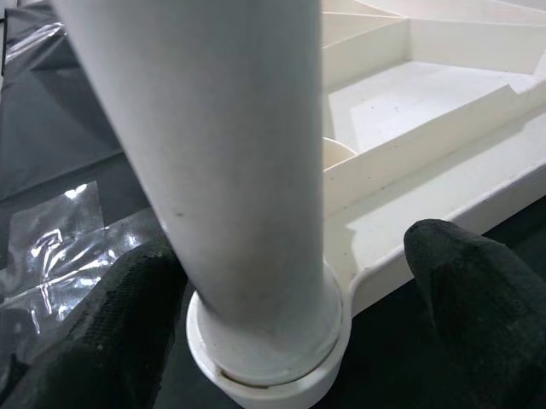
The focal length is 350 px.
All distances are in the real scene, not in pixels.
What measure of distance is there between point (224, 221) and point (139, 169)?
0.017m

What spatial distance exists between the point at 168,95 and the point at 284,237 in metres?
0.032

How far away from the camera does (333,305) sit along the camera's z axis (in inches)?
3.96

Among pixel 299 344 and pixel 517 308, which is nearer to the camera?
pixel 517 308

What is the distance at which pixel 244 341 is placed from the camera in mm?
92

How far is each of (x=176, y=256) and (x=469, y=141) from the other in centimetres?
19.8

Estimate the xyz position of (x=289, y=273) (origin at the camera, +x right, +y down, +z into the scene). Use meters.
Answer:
(0.003, 0.015, 0.073)

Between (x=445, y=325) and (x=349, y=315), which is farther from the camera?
(x=349, y=315)

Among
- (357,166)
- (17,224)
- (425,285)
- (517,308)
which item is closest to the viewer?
(517,308)

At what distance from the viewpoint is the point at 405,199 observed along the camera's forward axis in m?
0.186

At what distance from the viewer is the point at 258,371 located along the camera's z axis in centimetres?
9.6

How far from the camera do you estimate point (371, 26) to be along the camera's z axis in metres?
0.316

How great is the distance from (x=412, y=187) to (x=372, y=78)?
141 millimetres

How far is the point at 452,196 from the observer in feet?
0.604

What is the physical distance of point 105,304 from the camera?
0.064 m

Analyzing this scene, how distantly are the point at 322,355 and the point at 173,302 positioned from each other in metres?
0.045

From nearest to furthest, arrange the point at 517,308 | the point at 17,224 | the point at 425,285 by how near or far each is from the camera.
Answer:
the point at 517,308 < the point at 425,285 < the point at 17,224

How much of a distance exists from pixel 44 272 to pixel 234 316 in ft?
0.563

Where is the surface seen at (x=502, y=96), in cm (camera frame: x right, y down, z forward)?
(13.2, -6.3, 20.1)

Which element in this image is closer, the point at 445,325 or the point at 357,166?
the point at 445,325

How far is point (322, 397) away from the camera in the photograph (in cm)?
11.9

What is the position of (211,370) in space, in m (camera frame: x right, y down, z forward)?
(-0.017, 0.045, 0.094)

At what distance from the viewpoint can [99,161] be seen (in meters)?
0.260
